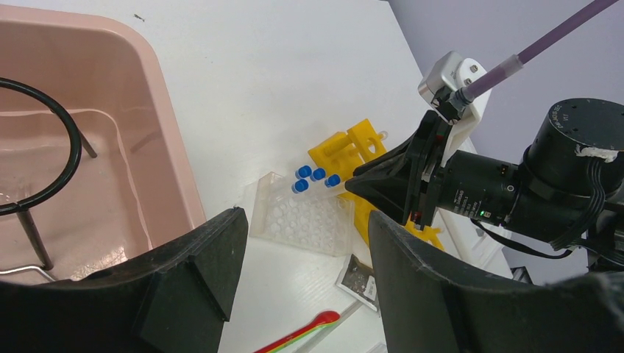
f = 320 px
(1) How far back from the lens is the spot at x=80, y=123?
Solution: 11 inches
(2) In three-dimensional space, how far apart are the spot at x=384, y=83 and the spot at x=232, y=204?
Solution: 16 inches
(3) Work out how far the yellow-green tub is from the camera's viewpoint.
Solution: I can't find the yellow-green tub in this picture.
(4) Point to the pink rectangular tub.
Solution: x=173, y=140
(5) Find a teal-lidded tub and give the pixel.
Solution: I can't find the teal-lidded tub in this picture.
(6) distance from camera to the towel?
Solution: This photo doesn't show any towel.
